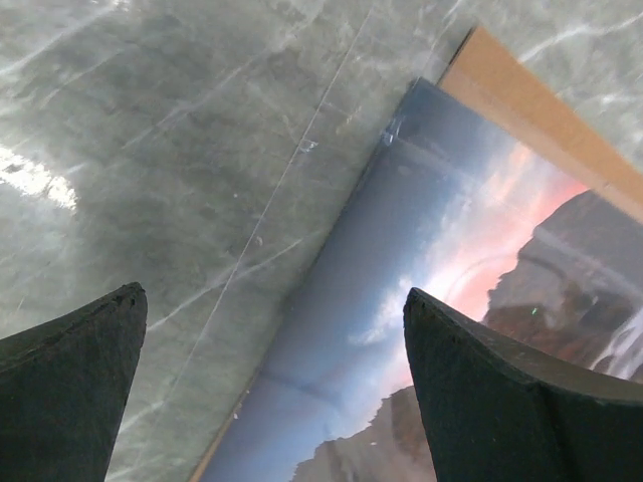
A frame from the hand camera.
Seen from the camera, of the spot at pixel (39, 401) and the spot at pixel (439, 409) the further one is the spot at pixel (439, 409).
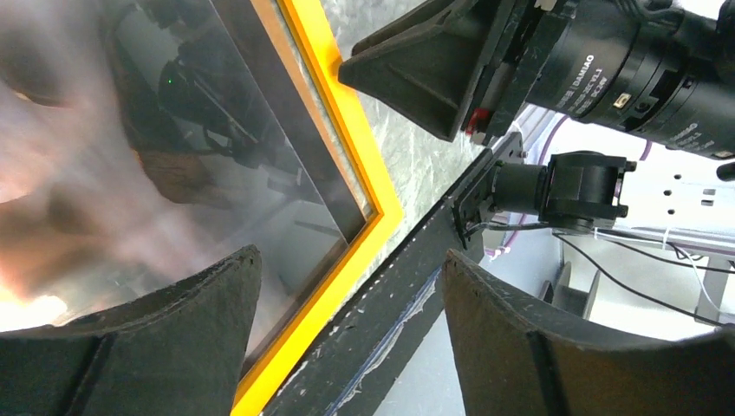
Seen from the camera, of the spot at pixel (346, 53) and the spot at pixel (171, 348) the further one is the spot at pixel (346, 53).
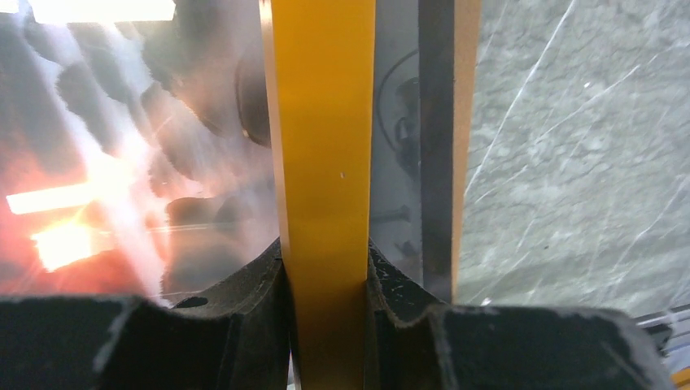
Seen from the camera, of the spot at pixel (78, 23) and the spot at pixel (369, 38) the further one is the spot at pixel (78, 23).
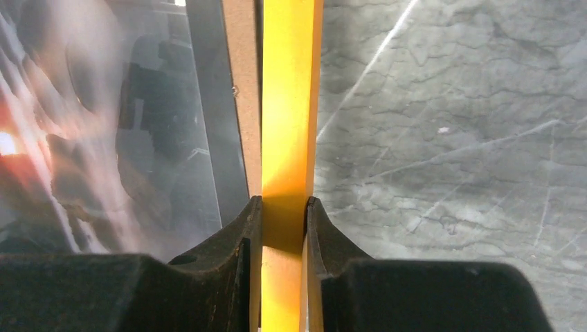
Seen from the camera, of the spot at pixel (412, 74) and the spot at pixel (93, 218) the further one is the spot at pixel (93, 218).
